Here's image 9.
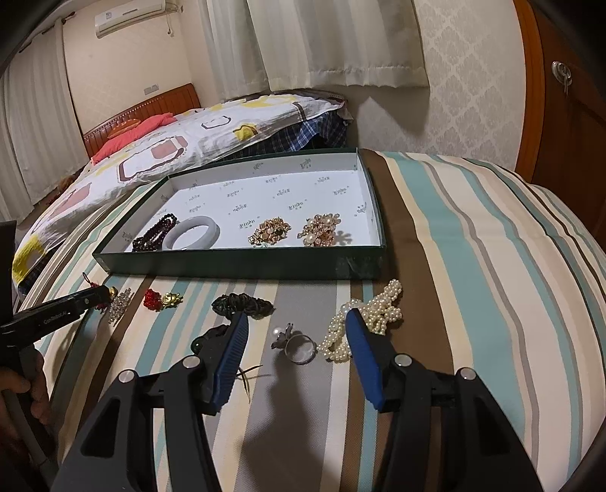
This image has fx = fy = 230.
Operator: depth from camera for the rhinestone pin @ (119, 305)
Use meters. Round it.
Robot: 0.19 metres.
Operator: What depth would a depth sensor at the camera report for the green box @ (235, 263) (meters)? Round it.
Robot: 0.18 metres.
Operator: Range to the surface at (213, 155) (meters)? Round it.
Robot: 0.66 metres.
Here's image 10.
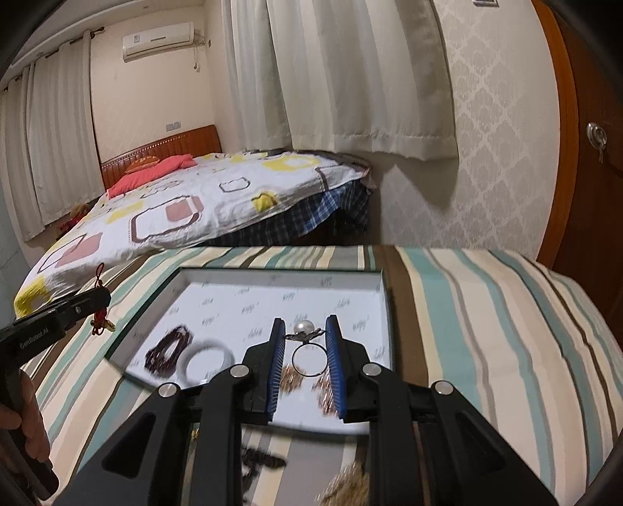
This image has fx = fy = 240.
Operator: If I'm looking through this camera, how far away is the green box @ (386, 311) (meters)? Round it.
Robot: 0.25 metres.
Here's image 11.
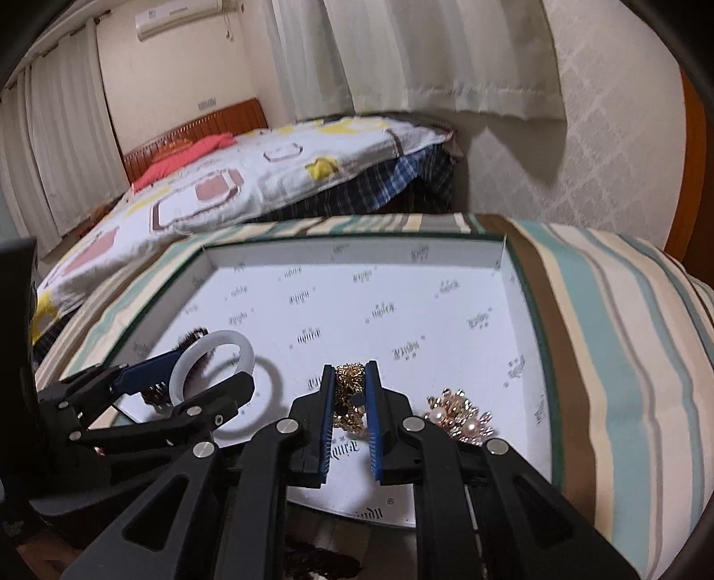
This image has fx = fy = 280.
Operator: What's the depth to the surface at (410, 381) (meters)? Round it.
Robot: 0.16 metres.
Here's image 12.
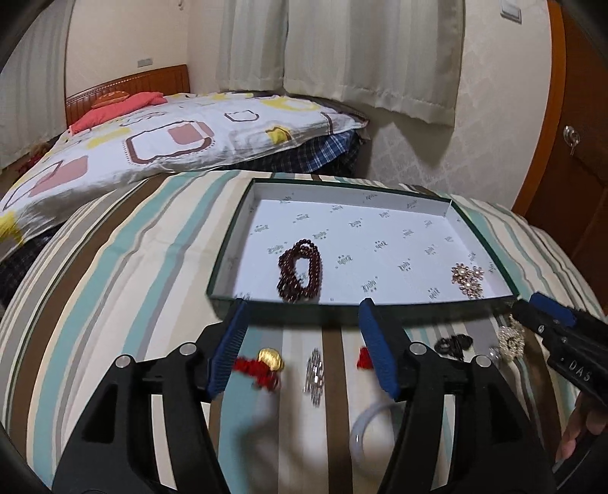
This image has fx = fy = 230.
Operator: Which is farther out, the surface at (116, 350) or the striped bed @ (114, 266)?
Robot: The striped bed @ (114, 266).
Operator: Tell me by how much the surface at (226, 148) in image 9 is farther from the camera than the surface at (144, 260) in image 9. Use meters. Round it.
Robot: 0.47 metres.
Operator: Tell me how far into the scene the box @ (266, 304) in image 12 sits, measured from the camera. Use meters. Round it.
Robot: 0.17 metres.
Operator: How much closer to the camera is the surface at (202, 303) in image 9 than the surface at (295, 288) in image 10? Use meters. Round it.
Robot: 0.16 metres.
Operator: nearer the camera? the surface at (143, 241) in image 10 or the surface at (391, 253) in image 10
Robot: The surface at (391, 253) in image 10.
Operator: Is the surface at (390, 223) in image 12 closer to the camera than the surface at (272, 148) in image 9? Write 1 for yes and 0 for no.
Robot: 1
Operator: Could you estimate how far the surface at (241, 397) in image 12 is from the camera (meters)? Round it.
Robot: 0.14 metres.
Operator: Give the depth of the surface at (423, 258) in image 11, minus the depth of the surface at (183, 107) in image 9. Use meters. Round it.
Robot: -1.74 metres.
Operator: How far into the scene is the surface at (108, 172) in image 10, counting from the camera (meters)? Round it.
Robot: 1.74 metres.
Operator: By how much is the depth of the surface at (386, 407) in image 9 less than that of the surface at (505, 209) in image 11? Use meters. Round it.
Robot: 0.66 metres.
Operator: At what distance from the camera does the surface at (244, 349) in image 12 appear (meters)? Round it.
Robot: 0.17 metres.
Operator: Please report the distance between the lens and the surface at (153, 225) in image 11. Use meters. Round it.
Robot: 0.52 metres.
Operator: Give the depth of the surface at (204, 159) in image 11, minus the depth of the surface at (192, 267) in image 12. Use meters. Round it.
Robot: 1.16 metres.
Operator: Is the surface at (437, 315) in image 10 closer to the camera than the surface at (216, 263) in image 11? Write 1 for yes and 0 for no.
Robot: 1
